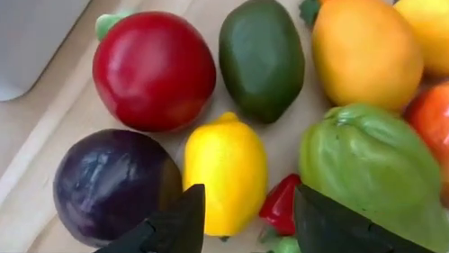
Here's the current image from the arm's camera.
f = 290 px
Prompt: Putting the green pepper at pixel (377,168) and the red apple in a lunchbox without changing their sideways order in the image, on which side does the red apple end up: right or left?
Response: Left.

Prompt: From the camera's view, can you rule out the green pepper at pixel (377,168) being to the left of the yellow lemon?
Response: Yes.

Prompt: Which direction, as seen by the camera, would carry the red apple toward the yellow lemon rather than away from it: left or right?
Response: Right.

